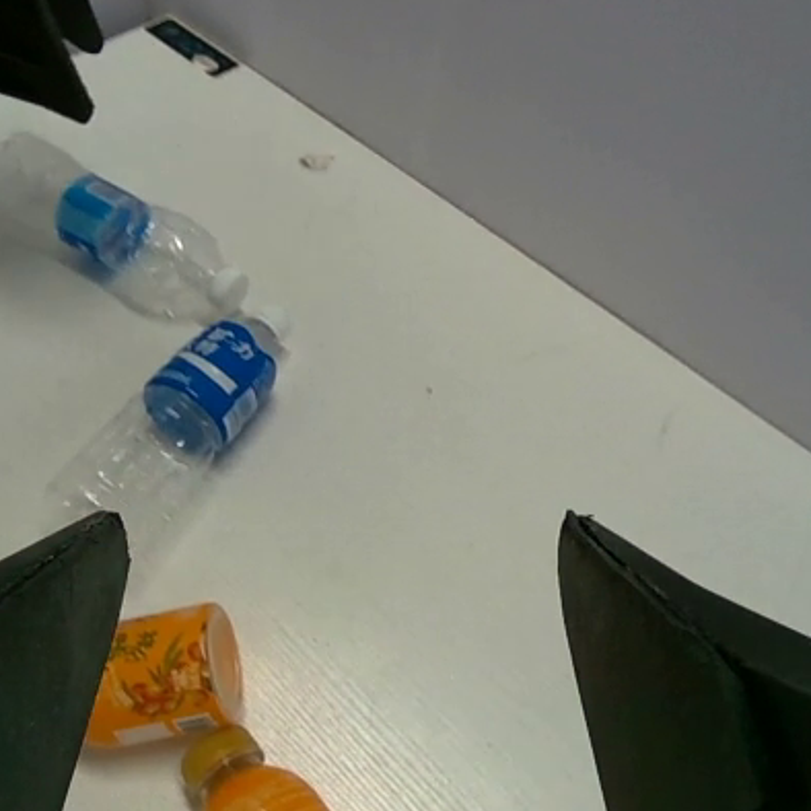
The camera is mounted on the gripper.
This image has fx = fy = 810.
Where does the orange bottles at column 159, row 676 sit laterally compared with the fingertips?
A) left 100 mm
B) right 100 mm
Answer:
A
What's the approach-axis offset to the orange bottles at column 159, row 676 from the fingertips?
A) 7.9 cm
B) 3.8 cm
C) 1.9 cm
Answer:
A
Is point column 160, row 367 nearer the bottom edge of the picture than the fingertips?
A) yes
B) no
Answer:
B
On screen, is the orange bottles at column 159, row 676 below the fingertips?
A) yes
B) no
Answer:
A
